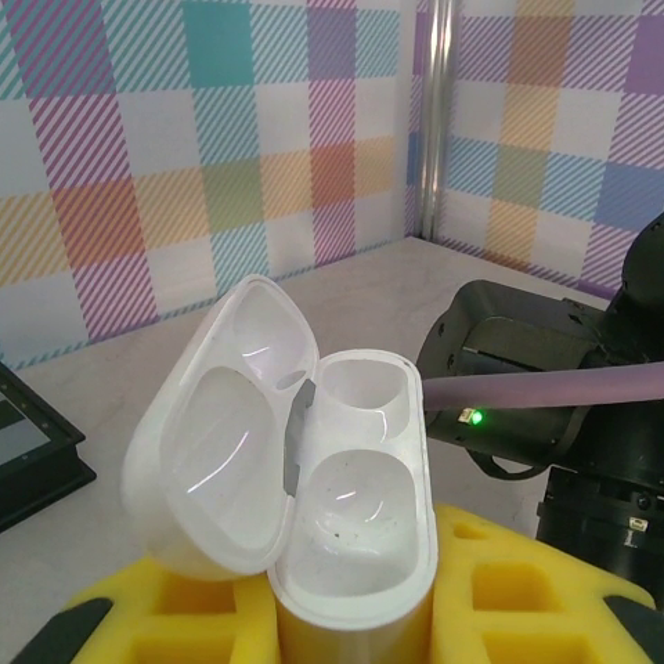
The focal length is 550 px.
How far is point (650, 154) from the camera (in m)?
0.708
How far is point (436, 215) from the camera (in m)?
0.983
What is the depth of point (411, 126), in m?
0.907
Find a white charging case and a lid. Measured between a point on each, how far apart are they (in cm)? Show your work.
White charging case: pixel (278, 457), depth ~ 7.6 cm
Lid: pixel (210, 477), depth ~ 6.4 cm
Gap across the image ~ 0.6 cm
Depth gap = 7.6 - 6.4 = 1.2 cm
Distance = sqrt(gap across the image**2 + depth gap**2) = sqrt(0.6**2 + 1.2**2) = 1.3 cm
